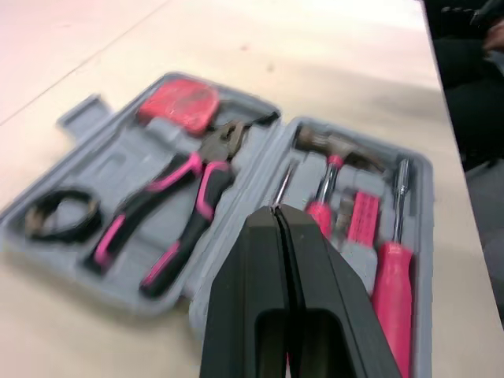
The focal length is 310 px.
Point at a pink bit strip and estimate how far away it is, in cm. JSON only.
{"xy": [193, 164], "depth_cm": 21.9}
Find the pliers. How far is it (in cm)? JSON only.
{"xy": [209, 163], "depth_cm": 22.5}
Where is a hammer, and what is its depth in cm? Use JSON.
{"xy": [340, 150], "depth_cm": 24.8}
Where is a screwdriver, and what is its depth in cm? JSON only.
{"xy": [390, 298], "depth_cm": 16.5}
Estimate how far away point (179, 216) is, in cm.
20.0
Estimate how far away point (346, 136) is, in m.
0.256
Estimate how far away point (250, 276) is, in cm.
6.2
